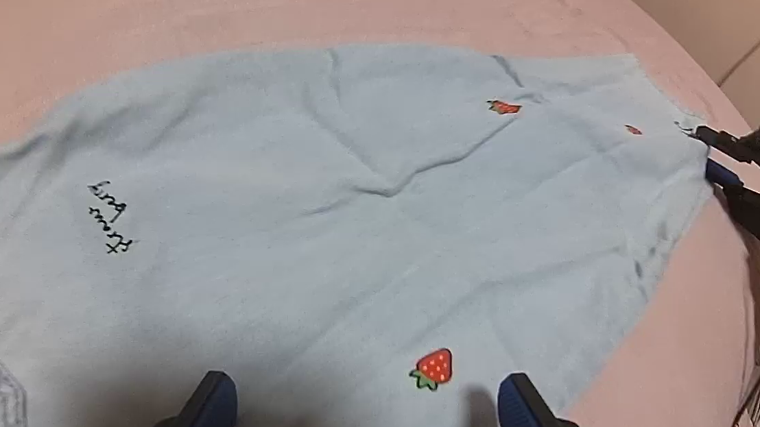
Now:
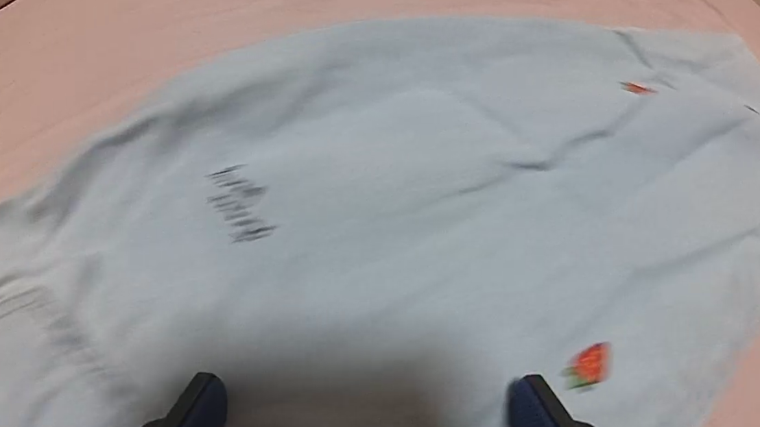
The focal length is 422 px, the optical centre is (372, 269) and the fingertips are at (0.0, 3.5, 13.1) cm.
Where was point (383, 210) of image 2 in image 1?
[237, 228]
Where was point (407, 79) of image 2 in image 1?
[272, 104]
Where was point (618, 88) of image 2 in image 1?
[484, 109]
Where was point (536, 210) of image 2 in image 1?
[380, 230]
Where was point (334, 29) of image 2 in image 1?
[223, 53]
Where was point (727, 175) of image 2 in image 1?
[593, 193]
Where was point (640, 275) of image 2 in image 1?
[488, 288]
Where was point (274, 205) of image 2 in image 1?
[140, 221]
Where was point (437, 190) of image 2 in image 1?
[288, 211]
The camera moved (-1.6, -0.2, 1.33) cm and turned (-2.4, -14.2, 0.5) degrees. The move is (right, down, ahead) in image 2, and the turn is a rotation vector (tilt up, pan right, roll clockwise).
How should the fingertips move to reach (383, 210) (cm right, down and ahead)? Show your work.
Same point in image 1: (237, 228)
Lens distortion: too large to triangulate
Depth by eye ≈ 14.2 cm
Right of the camera = (x - centre x) · depth / focal length = (383 - 372) · 14.2 / 422 = 0.4 cm
Down from the camera = (y - centre y) · depth / focal length = (210 - 269) · 14.2 / 422 = -2.0 cm
From the fingertips = (right, down, depth) - fingertips = (0.4, -2.0, 14.2) - (0.0, 3.5, 13.1) = (0.4, -5.5, 1.1) cm
Would the fingertips close on that exact spot? no
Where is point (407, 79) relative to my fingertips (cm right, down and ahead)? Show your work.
Same point in image 1: (272, 104)
Lens distortion: too large to triangulate
Depth by eye ≈ 16.4 cm
Right of the camera ≈ 1.5 cm
Down from the camera ≈ -8.0 cm
From the fingertips = (right, down, depth) - fingertips = (1.5, -8.0, 16.4) - (0.0, 3.5, 13.1) = (1.5, -11.5, 3.3) cm
Would the fingertips close on that exact spot? no
